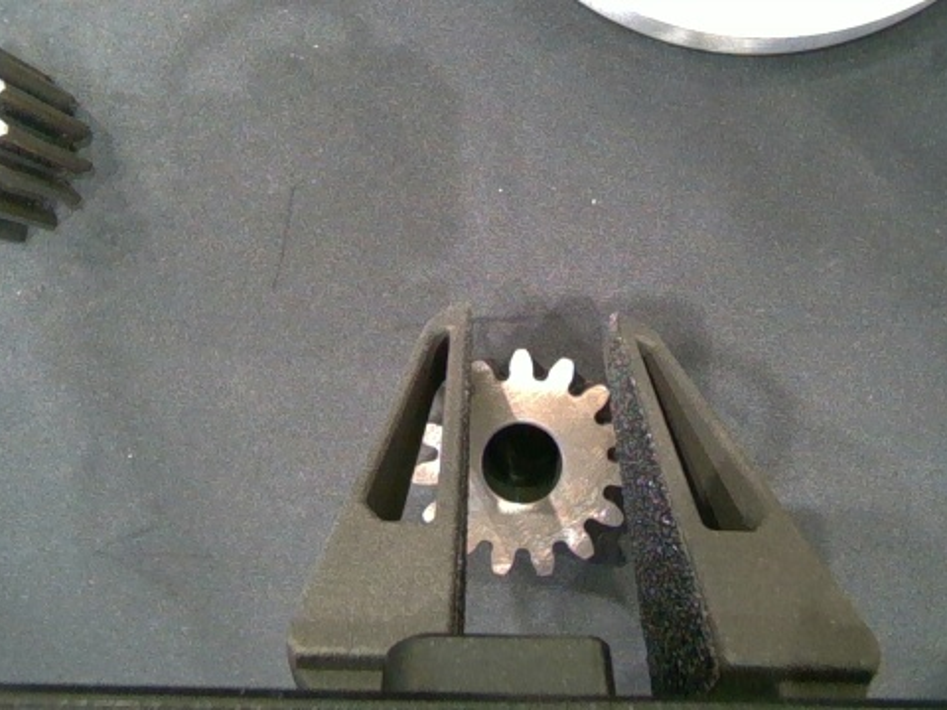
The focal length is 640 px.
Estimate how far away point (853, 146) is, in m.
0.137
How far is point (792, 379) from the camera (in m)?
0.140
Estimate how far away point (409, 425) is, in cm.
9.6
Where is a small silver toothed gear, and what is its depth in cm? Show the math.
Pixel: (539, 464)
Edges: (545, 375), (545, 574)
Size in pixels = 574 - 375 = 199 px
Real size ≈ 3.6 cm
Depth = focal length * real size / size in pixels = 640 * 3.6 / 199 = 11.6 cm
